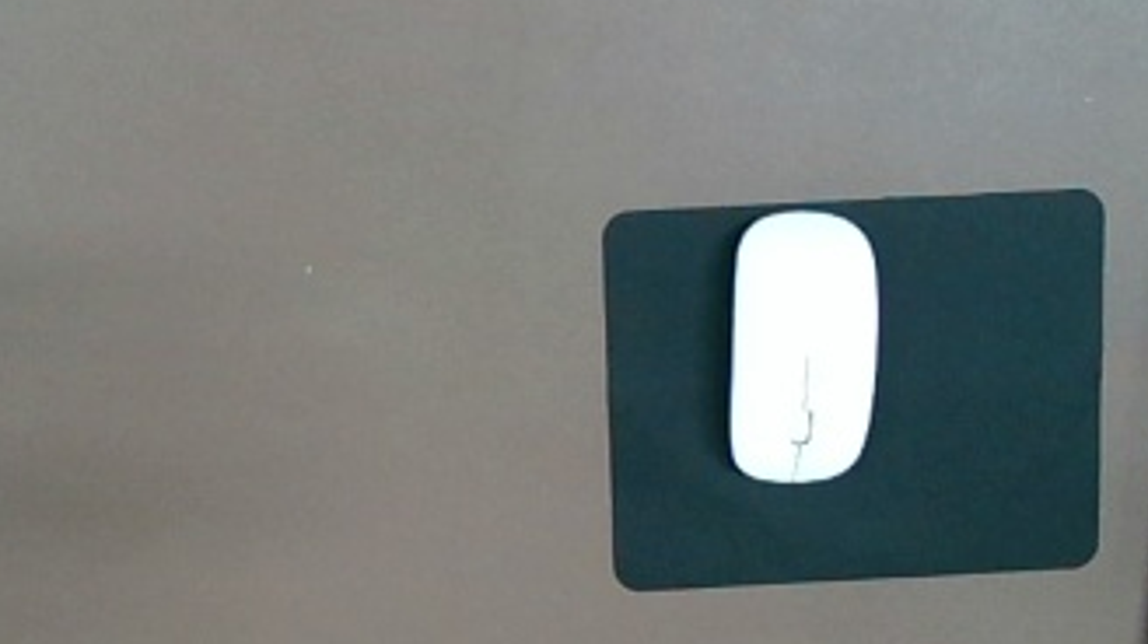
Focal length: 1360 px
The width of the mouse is 6.1 centimeters.
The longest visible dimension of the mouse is 11.2 centimeters.
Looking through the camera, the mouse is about 55.3 centimeters away.
